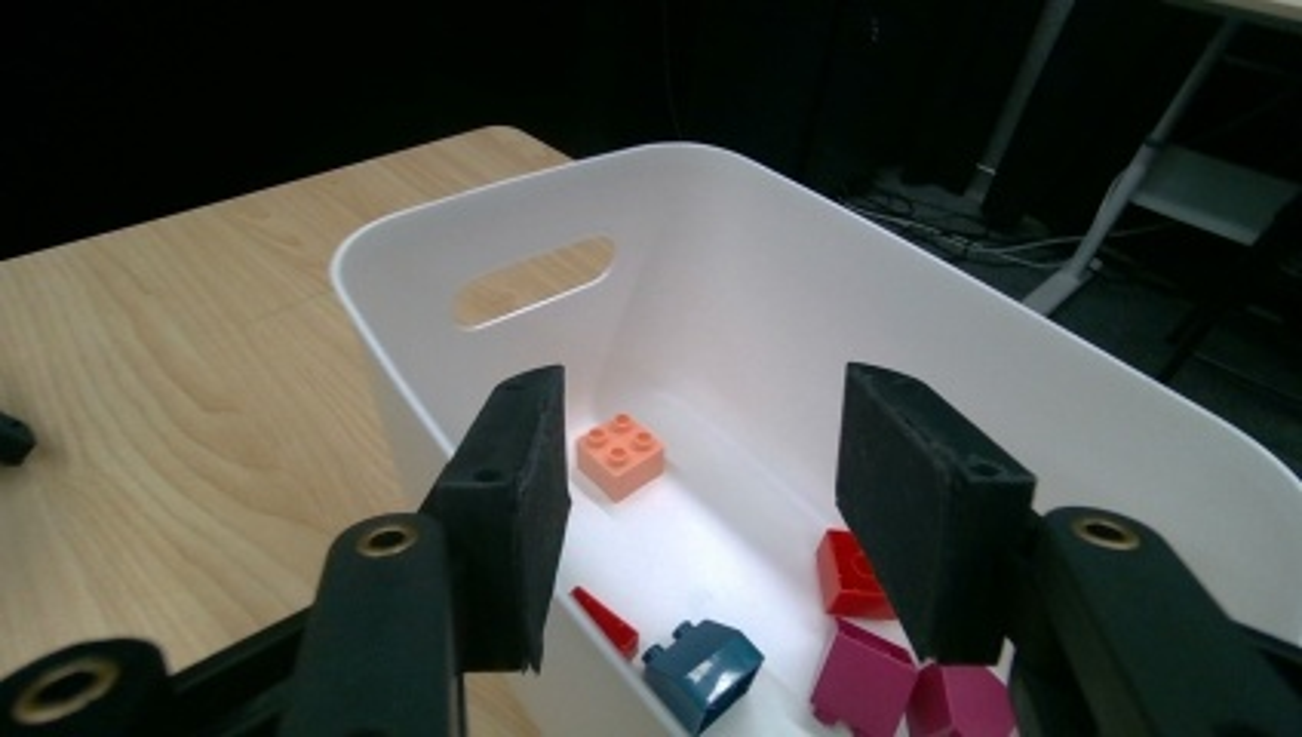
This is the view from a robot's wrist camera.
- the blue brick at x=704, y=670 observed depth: 24 centimetres
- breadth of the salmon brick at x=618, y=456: 4 centimetres
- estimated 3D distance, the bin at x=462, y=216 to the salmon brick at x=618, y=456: 13 centimetres
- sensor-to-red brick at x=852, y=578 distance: 28 centimetres
